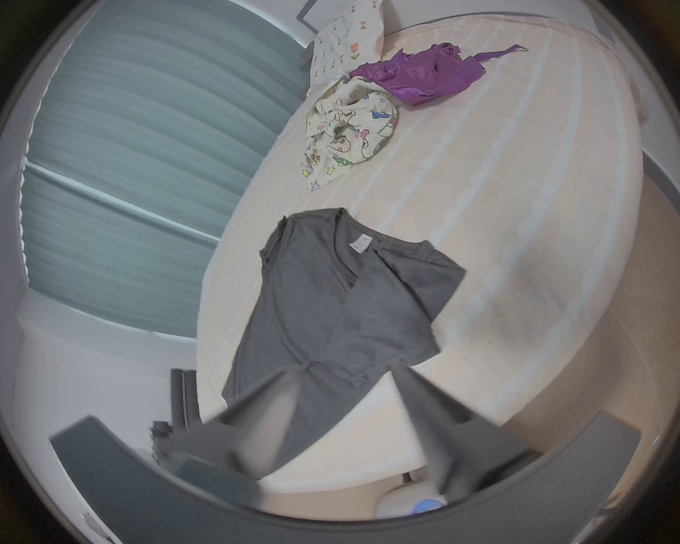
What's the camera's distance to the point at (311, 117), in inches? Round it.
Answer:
14 inches
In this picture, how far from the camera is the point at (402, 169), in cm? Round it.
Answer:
25 centimetres
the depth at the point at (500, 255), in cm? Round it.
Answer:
14 centimetres
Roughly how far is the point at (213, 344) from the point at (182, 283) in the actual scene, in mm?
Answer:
1424 millimetres
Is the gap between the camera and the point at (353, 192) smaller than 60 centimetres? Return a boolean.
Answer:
True
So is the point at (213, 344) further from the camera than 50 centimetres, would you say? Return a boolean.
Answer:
True
